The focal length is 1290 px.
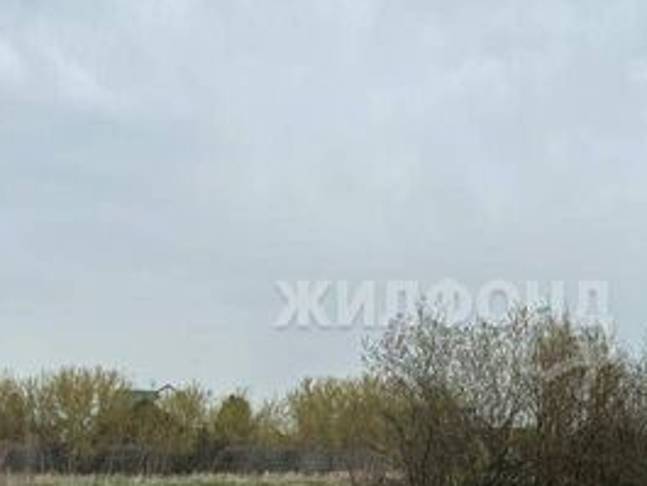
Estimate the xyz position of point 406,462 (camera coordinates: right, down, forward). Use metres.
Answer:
(1.33, 3.49, 20.71)

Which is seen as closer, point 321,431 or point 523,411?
point 523,411

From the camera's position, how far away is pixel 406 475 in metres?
20.8

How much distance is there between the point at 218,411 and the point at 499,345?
46395 millimetres

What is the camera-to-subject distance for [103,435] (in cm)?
6281

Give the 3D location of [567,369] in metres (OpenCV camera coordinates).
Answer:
(3.99, 2.08, 20.97)

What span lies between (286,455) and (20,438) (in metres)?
11.7

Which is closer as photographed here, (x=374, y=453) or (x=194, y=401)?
(x=374, y=453)

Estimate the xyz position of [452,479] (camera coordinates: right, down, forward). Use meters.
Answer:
(2.06, 3.76, 20.61)

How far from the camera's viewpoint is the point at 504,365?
21655 millimetres

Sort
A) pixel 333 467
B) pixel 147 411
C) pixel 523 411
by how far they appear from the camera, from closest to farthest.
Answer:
1. pixel 523 411
2. pixel 333 467
3. pixel 147 411

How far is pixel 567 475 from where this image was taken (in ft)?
65.6

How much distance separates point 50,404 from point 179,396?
6.30 metres

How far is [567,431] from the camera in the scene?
20.4m

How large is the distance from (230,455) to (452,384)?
39.8m

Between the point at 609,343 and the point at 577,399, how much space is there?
5.67 ft

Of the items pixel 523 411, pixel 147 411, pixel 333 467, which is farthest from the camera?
pixel 147 411

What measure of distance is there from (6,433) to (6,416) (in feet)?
8.79

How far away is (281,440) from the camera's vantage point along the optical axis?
223 ft

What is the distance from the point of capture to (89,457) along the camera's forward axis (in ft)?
190

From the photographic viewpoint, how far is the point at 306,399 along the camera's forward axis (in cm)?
6924

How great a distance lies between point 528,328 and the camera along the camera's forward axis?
896 inches
